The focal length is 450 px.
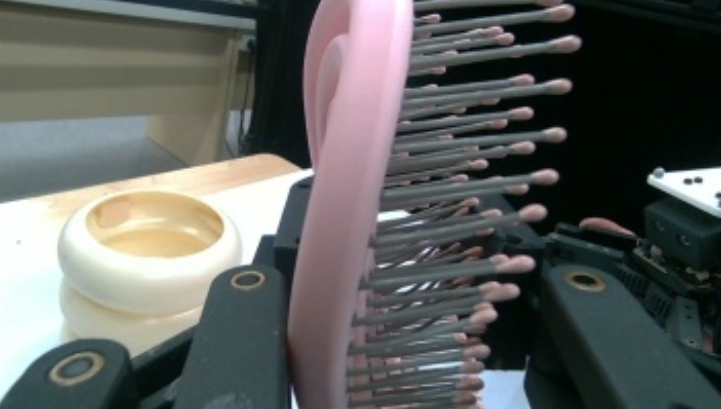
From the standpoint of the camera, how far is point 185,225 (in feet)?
0.974

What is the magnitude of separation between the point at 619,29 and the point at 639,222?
0.448 metres

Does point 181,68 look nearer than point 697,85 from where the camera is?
No

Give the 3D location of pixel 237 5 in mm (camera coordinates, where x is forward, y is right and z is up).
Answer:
(1367, -384, 620)

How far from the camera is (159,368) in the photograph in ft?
0.224

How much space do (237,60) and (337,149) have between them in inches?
74.79

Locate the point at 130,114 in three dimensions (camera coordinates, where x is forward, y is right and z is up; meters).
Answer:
(1.579, -0.835, 0.328)

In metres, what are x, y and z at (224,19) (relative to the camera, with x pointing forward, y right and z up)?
(1.484, -0.459, 0.625)

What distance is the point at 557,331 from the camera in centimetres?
7.0

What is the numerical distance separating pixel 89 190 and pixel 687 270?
543mm

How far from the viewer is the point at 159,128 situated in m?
2.106

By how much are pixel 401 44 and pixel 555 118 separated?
3.825ft

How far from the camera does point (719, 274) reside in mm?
264

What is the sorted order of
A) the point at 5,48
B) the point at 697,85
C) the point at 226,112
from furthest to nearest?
the point at 226,112, the point at 5,48, the point at 697,85

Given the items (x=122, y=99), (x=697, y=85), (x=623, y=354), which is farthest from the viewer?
(x=122, y=99)

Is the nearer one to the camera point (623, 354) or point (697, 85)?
point (623, 354)

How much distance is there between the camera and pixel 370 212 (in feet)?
0.216

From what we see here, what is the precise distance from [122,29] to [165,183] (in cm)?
118.9

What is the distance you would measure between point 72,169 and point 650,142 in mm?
1971

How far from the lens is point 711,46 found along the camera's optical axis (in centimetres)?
94.2

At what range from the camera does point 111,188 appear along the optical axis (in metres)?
0.499

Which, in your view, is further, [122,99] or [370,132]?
[122,99]

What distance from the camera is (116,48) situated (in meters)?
1.441
